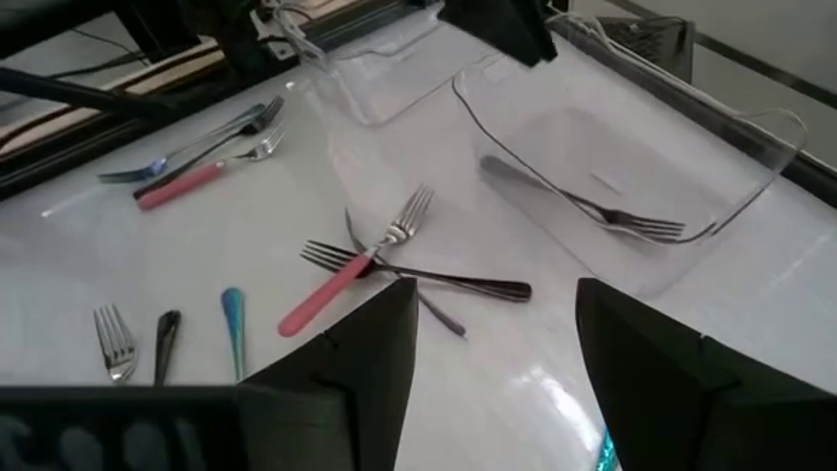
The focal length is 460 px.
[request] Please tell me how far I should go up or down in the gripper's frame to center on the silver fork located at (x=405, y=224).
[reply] 11.2cm down.
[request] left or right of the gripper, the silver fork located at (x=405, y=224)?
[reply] Left.
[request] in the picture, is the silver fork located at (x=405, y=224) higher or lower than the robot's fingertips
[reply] Higher.
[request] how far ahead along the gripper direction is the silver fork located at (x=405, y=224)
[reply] 33.7cm.
